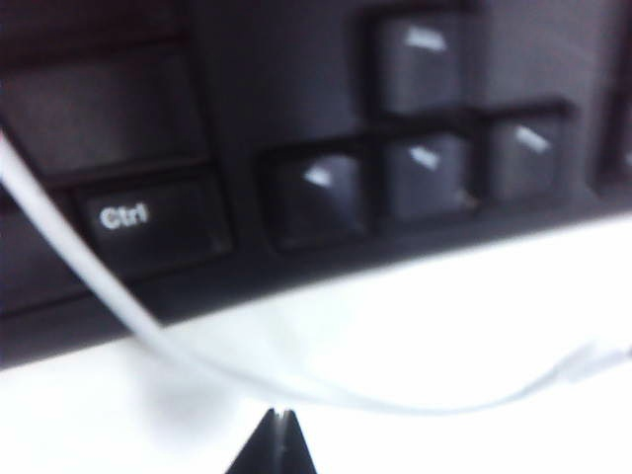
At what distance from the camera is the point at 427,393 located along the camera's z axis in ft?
0.40

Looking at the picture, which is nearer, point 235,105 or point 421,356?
point 235,105

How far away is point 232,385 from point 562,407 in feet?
0.30

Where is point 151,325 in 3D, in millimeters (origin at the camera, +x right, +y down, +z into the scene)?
(-35, 18, 92)

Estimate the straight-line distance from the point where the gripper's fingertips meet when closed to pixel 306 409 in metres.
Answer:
0.02

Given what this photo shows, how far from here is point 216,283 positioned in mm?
89

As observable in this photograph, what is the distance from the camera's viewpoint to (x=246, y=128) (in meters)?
0.07

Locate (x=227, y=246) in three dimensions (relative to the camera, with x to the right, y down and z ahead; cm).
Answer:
(-1.8, 0.2, 8.4)

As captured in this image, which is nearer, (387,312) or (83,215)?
(83,215)

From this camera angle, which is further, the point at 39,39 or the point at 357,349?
the point at 357,349

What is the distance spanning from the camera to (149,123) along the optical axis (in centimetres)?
7.0

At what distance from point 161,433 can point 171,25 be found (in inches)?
3.80

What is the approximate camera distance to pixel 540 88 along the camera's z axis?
0.08 metres

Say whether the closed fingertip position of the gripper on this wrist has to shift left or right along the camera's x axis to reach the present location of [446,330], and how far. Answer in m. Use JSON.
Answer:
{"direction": "right", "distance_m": 0.040}

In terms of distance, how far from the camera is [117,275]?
0.08 metres

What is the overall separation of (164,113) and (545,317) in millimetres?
103

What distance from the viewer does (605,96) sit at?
0.268ft

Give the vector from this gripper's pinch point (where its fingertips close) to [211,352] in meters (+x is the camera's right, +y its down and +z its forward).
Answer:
(-0.018, -0.010, 0.014)

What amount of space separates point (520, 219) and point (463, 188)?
1.9 centimetres

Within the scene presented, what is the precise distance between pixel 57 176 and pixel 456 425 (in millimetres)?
114

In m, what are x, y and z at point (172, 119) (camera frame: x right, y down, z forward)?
(-0.024, -0.019, 0.071)

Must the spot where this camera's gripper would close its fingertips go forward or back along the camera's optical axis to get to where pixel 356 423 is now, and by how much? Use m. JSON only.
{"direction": "forward", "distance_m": 0.026}

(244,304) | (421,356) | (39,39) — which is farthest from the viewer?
(421,356)

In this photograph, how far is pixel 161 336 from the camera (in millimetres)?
105

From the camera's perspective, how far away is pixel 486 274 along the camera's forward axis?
0.11m

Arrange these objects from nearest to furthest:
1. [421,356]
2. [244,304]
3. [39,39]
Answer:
[39,39] → [244,304] → [421,356]
